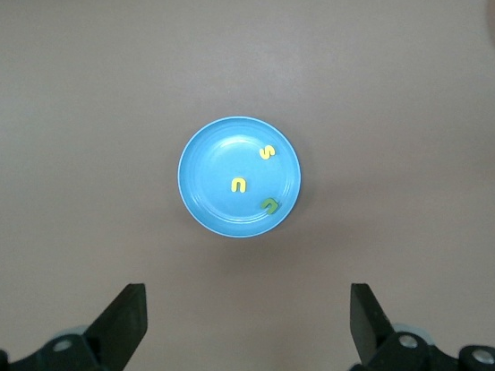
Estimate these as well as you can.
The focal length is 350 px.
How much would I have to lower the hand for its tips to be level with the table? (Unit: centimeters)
41.9
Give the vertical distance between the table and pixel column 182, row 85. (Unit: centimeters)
0.0
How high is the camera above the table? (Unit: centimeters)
57.6
